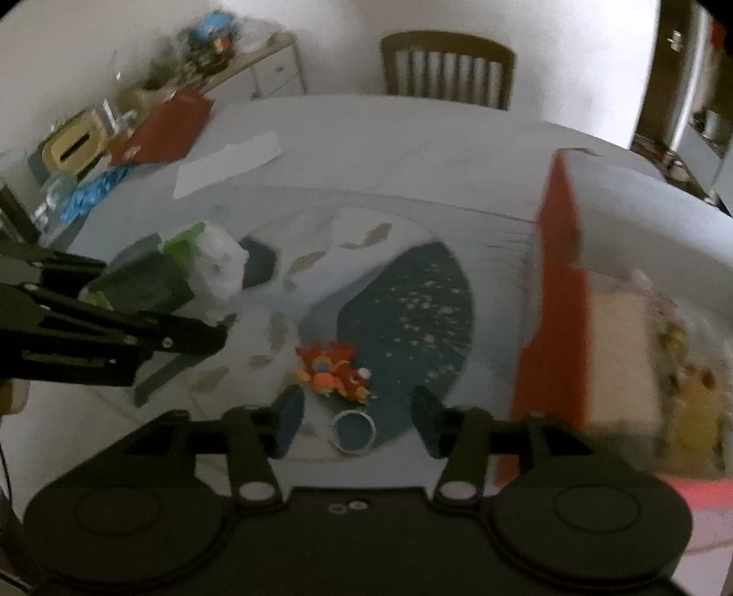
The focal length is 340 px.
Estimate the distance between the camera and the point at (155, 290). No need to be exact. Use a full sentence.

The image puts the point at (155, 290) at a depth of 0.14 metres.

Who's closer to the camera, the point at (591, 173) or the point at (509, 203)? Use a full sentence.

Comparing the point at (591, 173) and the point at (509, 203), the smaller distance from the camera belongs to the point at (591, 173).

The point at (257, 301) — depth? No need to be exact. Use a full sentence.

Relative to the camera, the point at (257, 301) sits at a depth of 0.28 metres.

